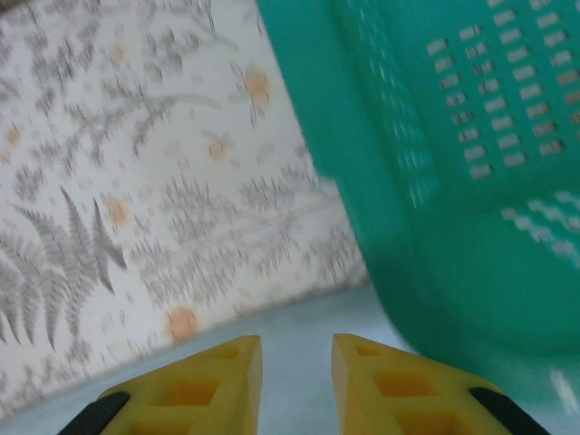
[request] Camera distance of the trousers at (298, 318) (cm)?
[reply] 19.8 cm
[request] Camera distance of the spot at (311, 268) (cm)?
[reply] 19.4 cm
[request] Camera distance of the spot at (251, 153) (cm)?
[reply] 19.7 cm
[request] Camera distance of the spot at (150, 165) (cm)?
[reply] 21.4 cm
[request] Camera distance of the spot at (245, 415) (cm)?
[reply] 6.8 cm
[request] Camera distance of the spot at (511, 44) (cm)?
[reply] 15.9 cm
